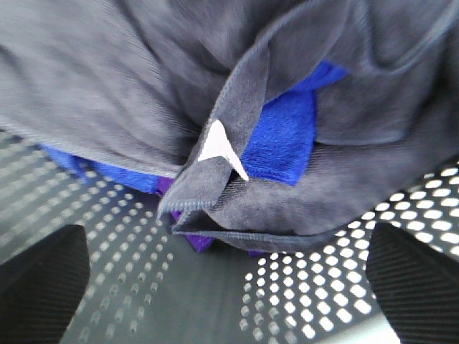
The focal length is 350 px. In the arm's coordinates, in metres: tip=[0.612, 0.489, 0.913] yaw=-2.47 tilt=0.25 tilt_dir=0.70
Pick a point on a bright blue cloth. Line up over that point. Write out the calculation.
Bright blue cloth: pixel (283, 137)
Spot straight below the gripper: (268, 149)
Offset right in the picture: about 0.008 m
Offset up in the picture: about 0.008 m
Picture right, in the arm's axes = (cos(yaw), sin(yaw)) = (cos(-2.47), sin(-2.47)) = (-0.783, -0.622)
Picture up, in the arm's axes = (-sin(yaw), cos(yaw)) = (0.622, -0.783)
Move = offset right * picture right + offset up * picture up = 0.008 * (-0.783, -0.622) + 0.008 * (0.622, -0.783) = (-0.001, -0.011) m
New position = tip + move = (0.612, 0.489) + (-0.001, -0.011) = (0.611, 0.478) m
Distance to move = sqrt((-0.001)^2 + (-0.011)^2) = 0.011 m
Lined up to begin with (within 0.02 m)? 0.011 < 0.02, so yes
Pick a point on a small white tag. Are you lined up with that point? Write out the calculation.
Small white tag: pixel (219, 143)
Spot straight below the gripper: (268, 149)
Offset right in the picture: about -0.022 m
Offset up in the picture: about 0.012 m
Picture right, in the arm's axes = (cos(yaw), sin(yaw)) = (cos(-2.47), sin(-2.47)) = (-0.783, -0.622)
Picture up, in the arm's axes = (-sin(yaw), cos(yaw)) = (0.622, -0.783)
Move = offset right * picture right + offset up * picture up = -0.022 * (-0.783, -0.622) + 0.012 * (0.622, -0.783) = (0.025, 0.004) m
New position = tip + move = (0.612, 0.489) + (0.025, 0.004) = (0.637, 0.493) m
Distance to move = sqrt(0.025^2 + 0.004^2) = 0.025 m
Lined up (within 0.02 m)? 0.025 >= 0.02, so no
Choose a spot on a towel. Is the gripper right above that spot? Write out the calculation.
Towel: pixel (130, 86)
Spot straight below the gripper: (268, 149)
Offset right in the picture: about -0.089 m
Offset up in the picture: about 0.033 m
Picture right, in the arm's axes = (cos(yaw), sin(yaw)) = (cos(-2.47), sin(-2.47)) = (-0.783, -0.622)
Picture up, in the arm's axes = (-sin(yaw), cos(yaw)) = (0.622, -0.783)
Move = offset right * picture right + offset up * picture up = -0.089 * (-0.783, -0.622) + 0.033 * (0.622, -0.783) = (0.090, 0.030) m
New position = tip + move = (0.612, 0.489) + (0.090, 0.030) = (0.702, 0.519) m
Distance to move = sqrt(0.090^2 + 0.030^2) = 0.095 m
Lined up (within 0.02 m)? 0.095 >= 0.02, so no
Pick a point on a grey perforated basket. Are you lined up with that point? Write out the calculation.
Grey perforated basket: pixel (301, 287)
Spot straight below the gripper: (268, 149)
Offset right in the picture: about 0.027 m
Offset up in the picture: about -0.078 m
Picture right, in the arm's axes = (cos(yaw), sin(yaw)) = (cos(-2.47), sin(-2.47)) = (-0.783, -0.622)
Picture up, in the arm's axes = (-sin(yaw), cos(yaw)) = (0.622, -0.783)
Move = offset right * picture right + offset up * picture up = 0.027 * (-0.783, -0.622) + (-0.078) * (0.622, -0.783) = (-0.070, 0.044) m
New position = tip + move = (0.612, 0.489) + (-0.070, 0.044) = (0.542, 0.533) m
Distance to move = sqrt((-0.070)^2 + 0.044^2) = 0.083 m
Lined up (within 0.02 m)? 0.083 >= 0.02, so no
